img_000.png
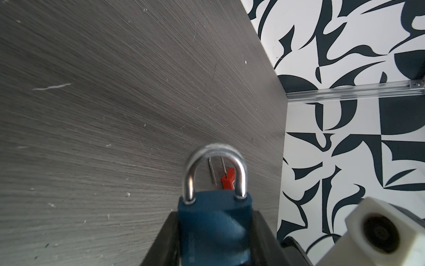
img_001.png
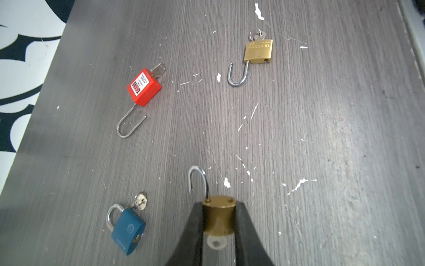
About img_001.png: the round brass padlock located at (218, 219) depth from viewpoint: 0.081 meters.
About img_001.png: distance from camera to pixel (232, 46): 0.226 meters.
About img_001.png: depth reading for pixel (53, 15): 0.456 meters.
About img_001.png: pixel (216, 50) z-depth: 0.234 meters.
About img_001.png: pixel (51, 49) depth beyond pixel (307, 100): 0.274 meters.
